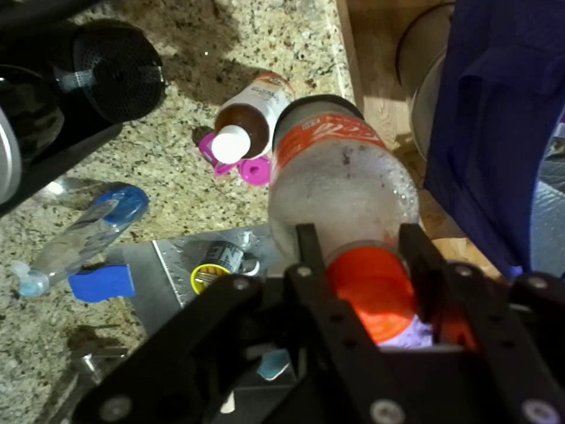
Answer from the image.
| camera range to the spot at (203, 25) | 555mm |
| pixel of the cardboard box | not in this picture |
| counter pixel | (192, 76) |
